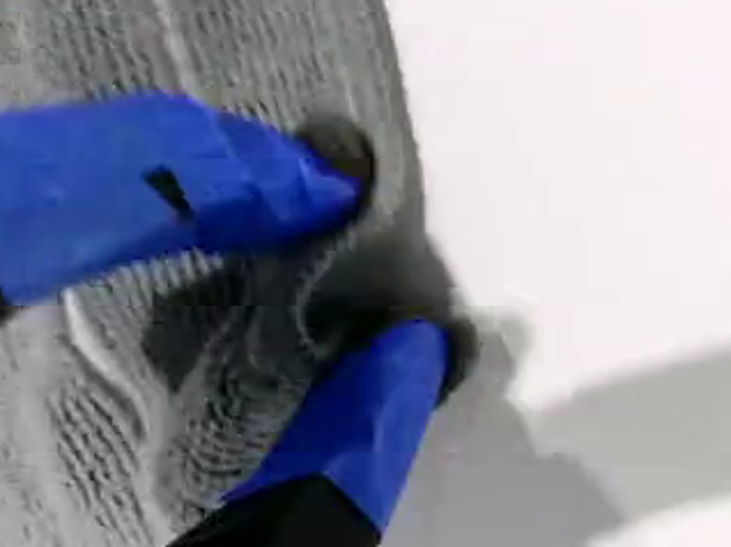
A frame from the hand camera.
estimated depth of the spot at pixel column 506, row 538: 6 inches
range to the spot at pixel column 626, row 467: 6 inches
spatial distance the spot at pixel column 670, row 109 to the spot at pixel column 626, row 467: 2 inches
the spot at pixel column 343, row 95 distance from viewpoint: 6 inches
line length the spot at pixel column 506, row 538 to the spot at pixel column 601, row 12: 3 inches
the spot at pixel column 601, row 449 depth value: 6 inches
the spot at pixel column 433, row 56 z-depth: 5 inches
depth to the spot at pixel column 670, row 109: 5 inches
